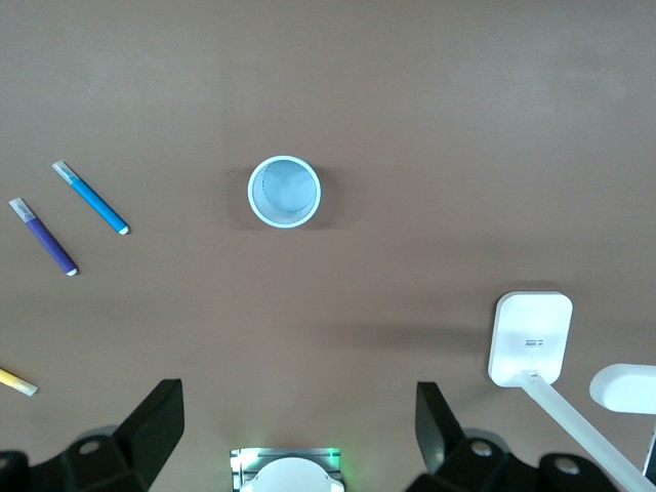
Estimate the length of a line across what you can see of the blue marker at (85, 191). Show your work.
Actual span ≈ 13.8 cm
Edge pixels: (56, 162), (127, 233)
Span in pixels = √((127 − 56)² + (233 − 162)²) = 100 px
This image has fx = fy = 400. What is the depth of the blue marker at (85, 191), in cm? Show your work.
Distance = focal length × actual span ÷ span in pixels = 400 × 13.8 ÷ 100 = 55.2 cm
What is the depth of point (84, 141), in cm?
56.1
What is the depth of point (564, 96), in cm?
56.3
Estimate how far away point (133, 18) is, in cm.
52.1
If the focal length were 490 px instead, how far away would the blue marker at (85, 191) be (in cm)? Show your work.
Distance = focal length × actual span ÷ span in pixels = 490 × 13.8 ÷ 100 = 67.6 cm
